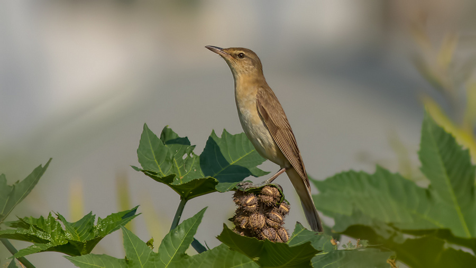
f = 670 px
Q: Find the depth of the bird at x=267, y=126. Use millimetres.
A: 546 mm
